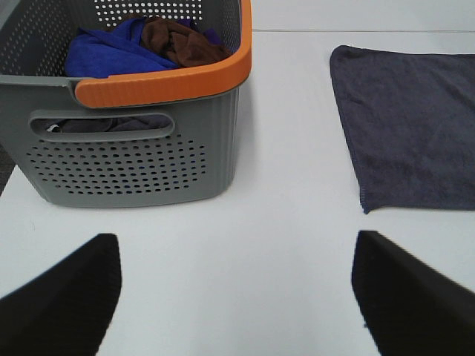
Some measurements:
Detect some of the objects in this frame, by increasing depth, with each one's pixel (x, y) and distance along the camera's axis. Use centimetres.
1. gray plastic basket: [190, 159]; 37.1 cm
2. dark gray cloth: [151, 122]; 41.2 cm
3. blue cloth: [98, 53]; 51.5 cm
4. brown cloth: [185, 47]; 51.7 cm
5. dark gray cloth: [407, 121]; 53.6 cm
6. blue cloth: [211, 35]; 61.0 cm

